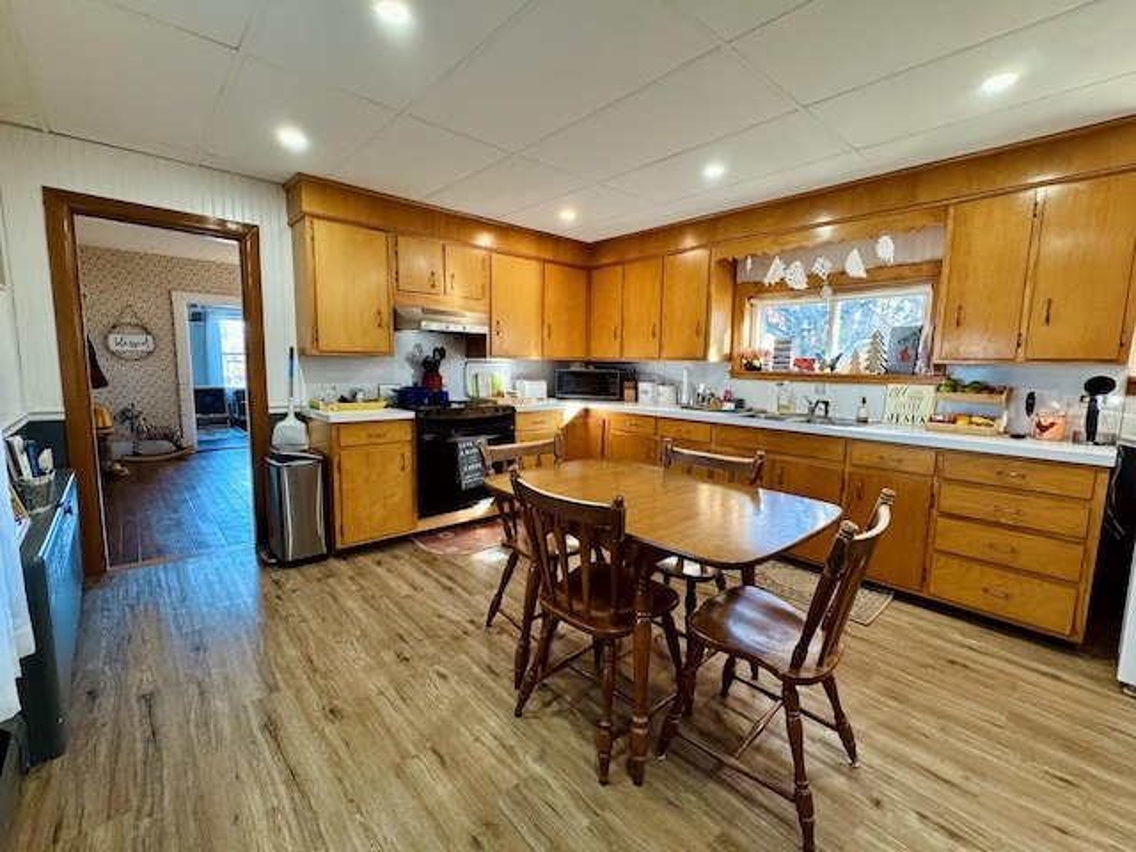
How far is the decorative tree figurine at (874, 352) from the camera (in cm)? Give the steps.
Edge pixels: (876, 329), (874, 375)
True span: about 31.4 cm
Apparent span = sqrt((876 - 874)^2 + (375 - 329)^2) = 46 px
Focal length: about 520 px
Depth = focal length * true span / apparent span = 520 * 31.4 / 46 = 355.0 cm
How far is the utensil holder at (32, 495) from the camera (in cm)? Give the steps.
Edge pixels: (14, 487), (54, 487)
True span: about 17.2 cm
Apparent span = 54 - 14 = 40 px
Depth = focal length * true span / apparent span = 520 * 17.2 / 40 = 223.6 cm
